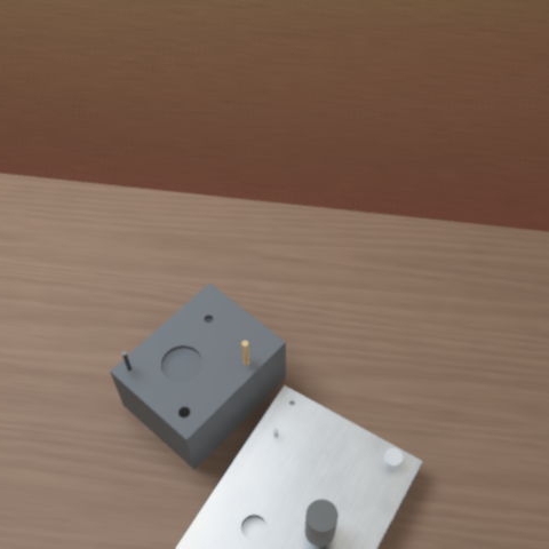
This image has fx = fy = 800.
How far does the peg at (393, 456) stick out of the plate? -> 1.2 cm
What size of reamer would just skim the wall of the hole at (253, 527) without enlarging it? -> 2.4 cm
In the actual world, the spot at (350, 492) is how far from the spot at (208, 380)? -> 16.8 cm
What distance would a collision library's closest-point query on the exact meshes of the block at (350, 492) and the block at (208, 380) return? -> 1.3 cm
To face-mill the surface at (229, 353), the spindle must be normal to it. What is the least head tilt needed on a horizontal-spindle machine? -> 90 deg
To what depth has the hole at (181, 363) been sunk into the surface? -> 0.6 cm
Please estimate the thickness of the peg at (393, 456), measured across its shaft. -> 1.7 cm
